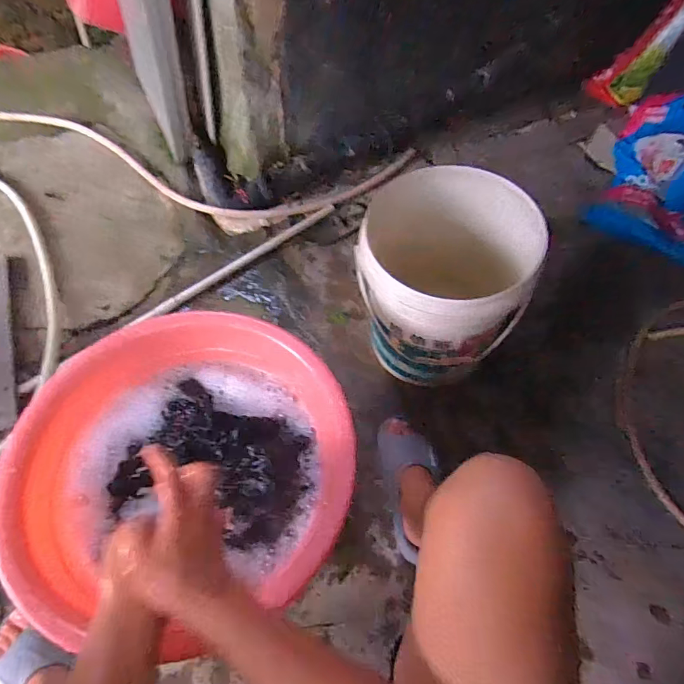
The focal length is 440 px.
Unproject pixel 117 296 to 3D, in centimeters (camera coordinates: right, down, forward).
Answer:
(-56.2, -11.1, 110.7)

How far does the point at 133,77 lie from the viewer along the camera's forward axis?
60.96 inches

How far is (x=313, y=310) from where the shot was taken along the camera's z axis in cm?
109.1

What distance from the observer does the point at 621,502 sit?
88.3 cm

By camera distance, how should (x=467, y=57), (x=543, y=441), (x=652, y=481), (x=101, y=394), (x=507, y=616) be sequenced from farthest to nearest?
1. (x=467, y=57)
2. (x=543, y=441)
3. (x=652, y=481)
4. (x=101, y=394)
5. (x=507, y=616)

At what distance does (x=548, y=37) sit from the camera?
1.247m

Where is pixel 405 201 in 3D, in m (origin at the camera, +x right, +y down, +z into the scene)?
(0.121, -0.265, 0.846)

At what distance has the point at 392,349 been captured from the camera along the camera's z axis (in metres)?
0.886

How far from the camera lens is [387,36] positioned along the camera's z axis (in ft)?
3.740

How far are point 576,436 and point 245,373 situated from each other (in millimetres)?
764

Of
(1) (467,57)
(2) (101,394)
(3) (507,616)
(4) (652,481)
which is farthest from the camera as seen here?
(1) (467,57)

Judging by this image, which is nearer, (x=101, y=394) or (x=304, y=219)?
(x=101, y=394)

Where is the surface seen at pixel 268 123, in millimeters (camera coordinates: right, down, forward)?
(-184, -547, 1130)

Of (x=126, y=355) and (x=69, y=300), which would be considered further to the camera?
(x=69, y=300)

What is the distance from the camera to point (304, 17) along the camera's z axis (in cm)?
105.1

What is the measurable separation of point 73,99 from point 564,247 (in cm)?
167.0

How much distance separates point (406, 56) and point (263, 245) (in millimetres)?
615

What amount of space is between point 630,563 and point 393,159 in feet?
3.741

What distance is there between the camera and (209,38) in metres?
1.081

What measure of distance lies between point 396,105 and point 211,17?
1.636 feet

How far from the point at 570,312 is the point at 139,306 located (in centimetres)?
120.3

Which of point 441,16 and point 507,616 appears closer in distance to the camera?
point 507,616

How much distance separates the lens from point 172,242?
120.9 cm
